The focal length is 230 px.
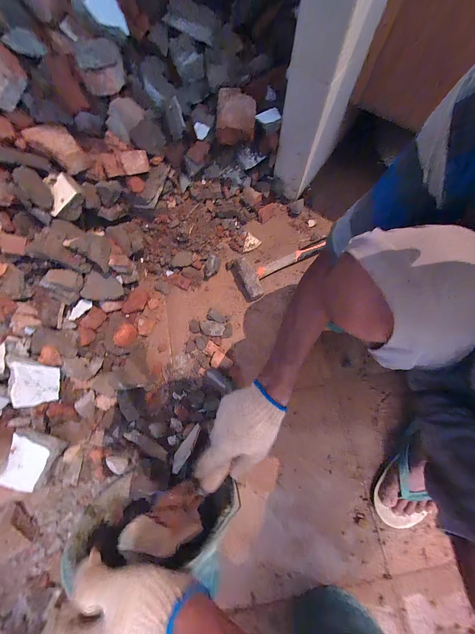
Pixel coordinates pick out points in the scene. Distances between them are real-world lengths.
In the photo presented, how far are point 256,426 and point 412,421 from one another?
1.445 feet

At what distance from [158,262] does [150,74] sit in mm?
388

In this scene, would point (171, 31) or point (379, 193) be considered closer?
point (379, 193)

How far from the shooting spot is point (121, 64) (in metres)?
0.456

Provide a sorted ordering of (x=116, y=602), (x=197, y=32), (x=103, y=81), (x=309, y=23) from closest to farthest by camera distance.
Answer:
(x=116, y=602) → (x=309, y=23) → (x=103, y=81) → (x=197, y=32)

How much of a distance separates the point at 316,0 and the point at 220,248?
0.455 m

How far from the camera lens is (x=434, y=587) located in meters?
0.465

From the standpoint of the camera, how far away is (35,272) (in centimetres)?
52.3

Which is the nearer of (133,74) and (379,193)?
(379,193)

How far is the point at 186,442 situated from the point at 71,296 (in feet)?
1.415

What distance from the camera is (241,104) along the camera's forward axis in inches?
20.18

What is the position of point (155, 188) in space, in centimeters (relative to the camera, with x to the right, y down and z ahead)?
(-19.7, -30.6, 54.6)

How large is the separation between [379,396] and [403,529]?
0.274 meters

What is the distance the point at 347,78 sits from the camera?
46.8cm

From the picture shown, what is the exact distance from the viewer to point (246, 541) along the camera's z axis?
0.496m

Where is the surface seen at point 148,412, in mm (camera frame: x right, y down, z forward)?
(-216, 234, 558)

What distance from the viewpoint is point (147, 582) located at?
25.9 centimetres

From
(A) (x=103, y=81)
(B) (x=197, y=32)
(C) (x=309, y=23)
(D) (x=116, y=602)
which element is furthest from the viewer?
(B) (x=197, y=32)

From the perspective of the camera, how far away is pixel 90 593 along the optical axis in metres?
0.257

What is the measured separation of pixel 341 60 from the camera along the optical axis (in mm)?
394

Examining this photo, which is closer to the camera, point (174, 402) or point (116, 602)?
point (116, 602)

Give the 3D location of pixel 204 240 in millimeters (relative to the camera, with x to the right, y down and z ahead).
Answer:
(-94, -219, 653)

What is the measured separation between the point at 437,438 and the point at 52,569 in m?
0.762
